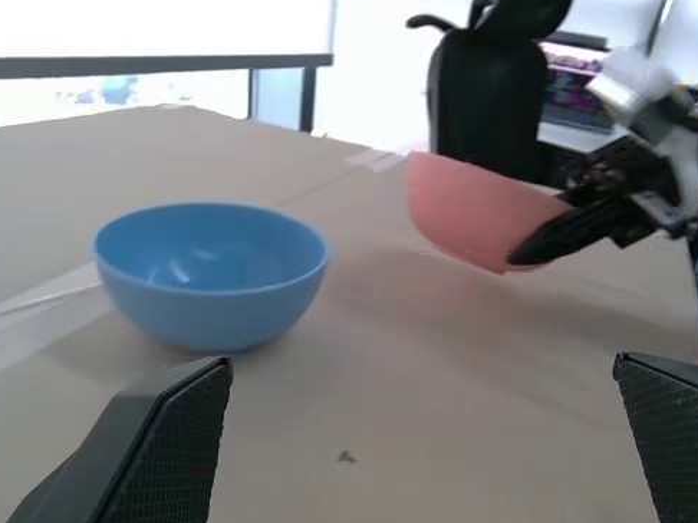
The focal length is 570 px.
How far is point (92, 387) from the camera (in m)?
0.289
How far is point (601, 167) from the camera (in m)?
0.374
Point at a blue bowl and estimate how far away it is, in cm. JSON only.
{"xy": [210, 273], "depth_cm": 37.1}
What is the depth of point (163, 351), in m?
0.320
